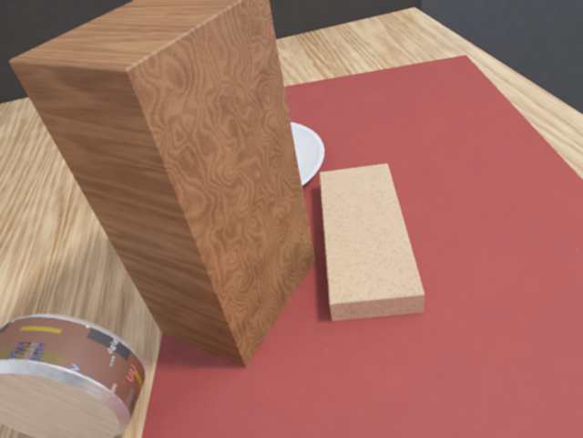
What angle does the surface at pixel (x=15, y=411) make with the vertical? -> 0 degrees
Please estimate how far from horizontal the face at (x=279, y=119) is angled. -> 90 degrees
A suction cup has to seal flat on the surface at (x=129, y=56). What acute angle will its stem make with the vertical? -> 0 degrees
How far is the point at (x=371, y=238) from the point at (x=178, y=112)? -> 0.19 m
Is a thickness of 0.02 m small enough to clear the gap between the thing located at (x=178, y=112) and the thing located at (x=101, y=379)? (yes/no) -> yes
